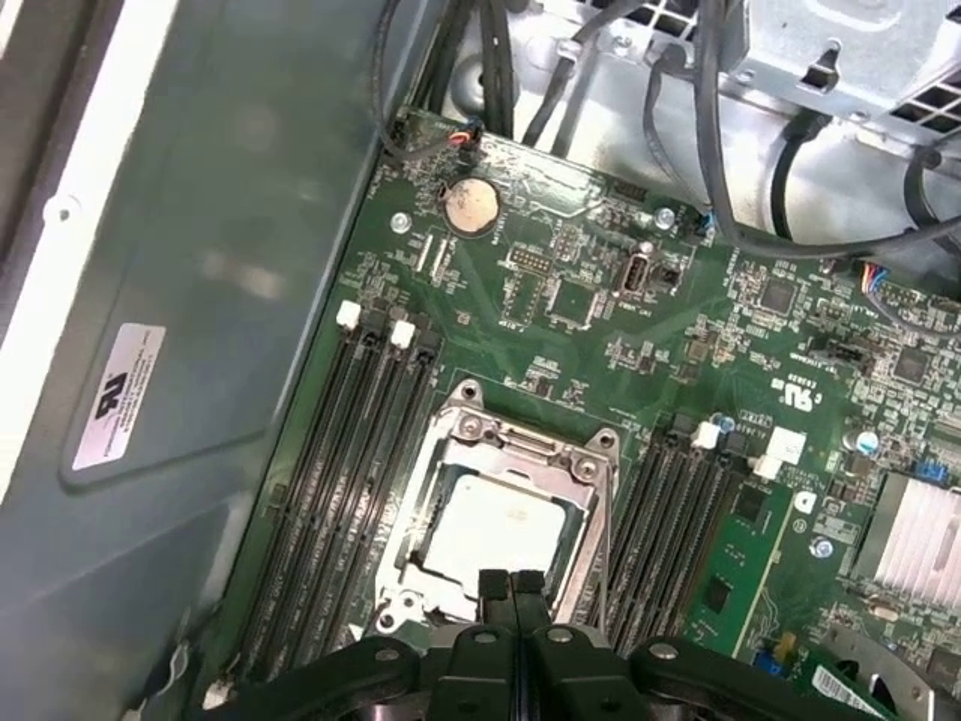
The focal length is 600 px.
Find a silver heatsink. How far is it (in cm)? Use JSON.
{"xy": [912, 544], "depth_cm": 21.8}
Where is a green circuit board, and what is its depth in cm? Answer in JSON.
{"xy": [769, 346], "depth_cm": 22.9}
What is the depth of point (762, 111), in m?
0.241
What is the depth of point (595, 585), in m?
0.228
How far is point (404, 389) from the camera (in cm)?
22.7
